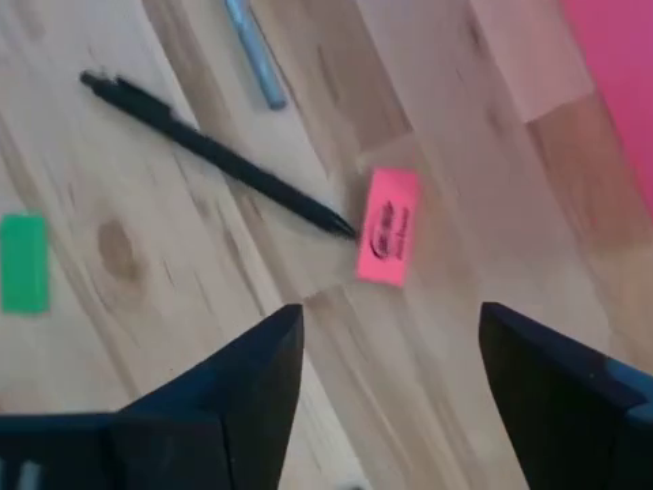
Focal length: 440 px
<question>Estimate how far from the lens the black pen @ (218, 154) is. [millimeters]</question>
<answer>roughly 203 mm</answer>
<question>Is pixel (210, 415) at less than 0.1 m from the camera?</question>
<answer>yes</answer>
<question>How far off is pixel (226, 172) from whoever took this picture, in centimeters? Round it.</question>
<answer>roughly 20 cm</answer>
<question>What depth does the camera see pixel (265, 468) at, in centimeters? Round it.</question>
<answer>roughly 8 cm</answer>
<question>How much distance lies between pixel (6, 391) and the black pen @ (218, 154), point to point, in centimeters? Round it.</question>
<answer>roughly 17 cm</answer>
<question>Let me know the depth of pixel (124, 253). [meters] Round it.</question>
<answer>roughly 0.22 m</answer>
